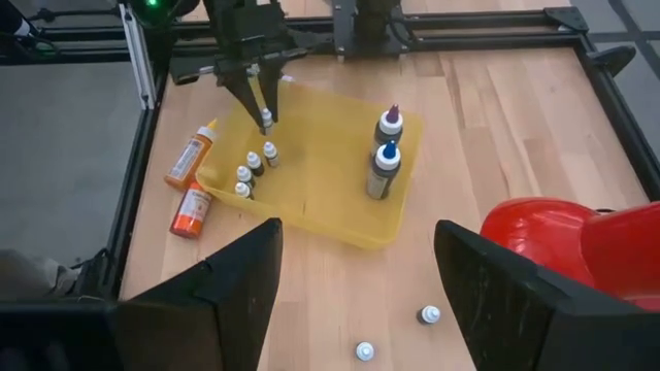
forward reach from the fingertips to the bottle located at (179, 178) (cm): 32.5
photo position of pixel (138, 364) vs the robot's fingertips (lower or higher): lower
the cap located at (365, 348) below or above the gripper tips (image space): below
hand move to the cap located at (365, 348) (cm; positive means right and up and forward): [2.9, -24.3, 18.3]
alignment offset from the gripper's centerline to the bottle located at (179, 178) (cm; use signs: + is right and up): [-21.1, -9.5]
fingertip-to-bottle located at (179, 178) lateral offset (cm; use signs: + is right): -21.1
